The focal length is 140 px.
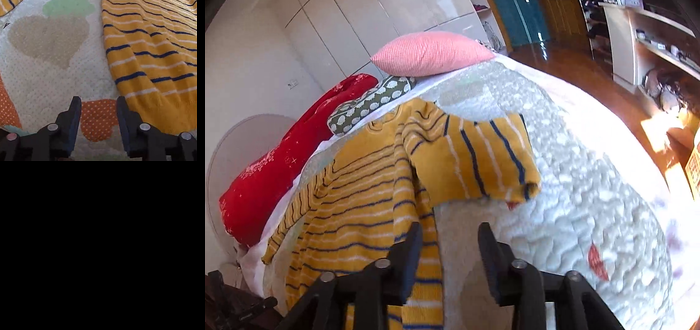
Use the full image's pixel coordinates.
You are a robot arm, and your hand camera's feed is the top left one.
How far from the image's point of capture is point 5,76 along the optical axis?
5.85 inches

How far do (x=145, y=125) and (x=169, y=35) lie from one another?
20.3 cm

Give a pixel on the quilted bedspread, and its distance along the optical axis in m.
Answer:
[46,74], 0.161 m

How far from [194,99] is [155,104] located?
6.4cm

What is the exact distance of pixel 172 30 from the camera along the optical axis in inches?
9.16

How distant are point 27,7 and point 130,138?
0.845ft

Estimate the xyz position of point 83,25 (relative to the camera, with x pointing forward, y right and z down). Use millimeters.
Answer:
(208, -25, -87)

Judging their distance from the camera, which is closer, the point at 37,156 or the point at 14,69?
the point at 37,156

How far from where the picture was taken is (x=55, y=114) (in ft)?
0.498

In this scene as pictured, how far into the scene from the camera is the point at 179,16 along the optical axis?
26.5 centimetres

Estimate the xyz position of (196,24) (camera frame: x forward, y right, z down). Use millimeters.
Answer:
(270, 255, -134)

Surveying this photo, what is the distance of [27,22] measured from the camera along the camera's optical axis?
0.614 feet

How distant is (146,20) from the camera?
0.223 m

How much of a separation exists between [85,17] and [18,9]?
129mm

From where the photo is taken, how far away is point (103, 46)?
19.2 centimetres

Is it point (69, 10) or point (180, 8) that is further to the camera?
point (180, 8)

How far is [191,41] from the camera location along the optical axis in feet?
0.736

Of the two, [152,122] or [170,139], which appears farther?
[152,122]
